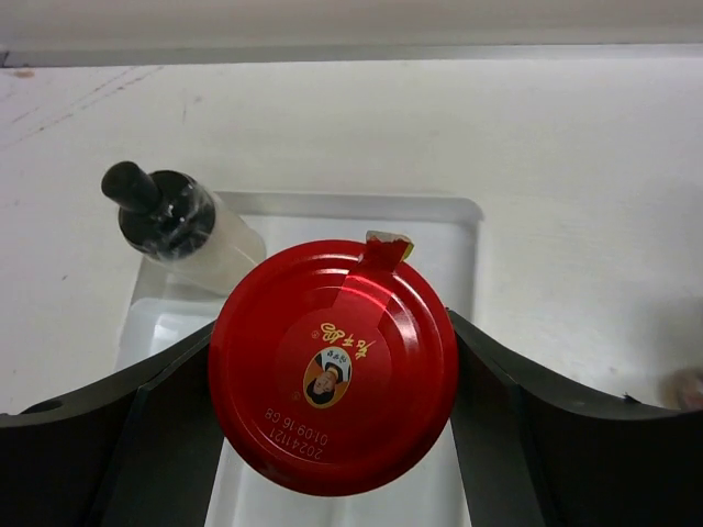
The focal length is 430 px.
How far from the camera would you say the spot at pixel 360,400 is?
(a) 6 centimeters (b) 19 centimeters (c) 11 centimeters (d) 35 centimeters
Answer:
c
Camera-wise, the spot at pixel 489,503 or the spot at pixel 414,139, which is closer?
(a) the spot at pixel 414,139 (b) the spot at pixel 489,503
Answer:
b
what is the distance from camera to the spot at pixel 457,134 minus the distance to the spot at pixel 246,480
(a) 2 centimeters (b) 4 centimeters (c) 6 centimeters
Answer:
c
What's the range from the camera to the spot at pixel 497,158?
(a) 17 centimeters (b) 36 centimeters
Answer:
b
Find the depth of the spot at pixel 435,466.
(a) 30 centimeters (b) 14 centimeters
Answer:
a
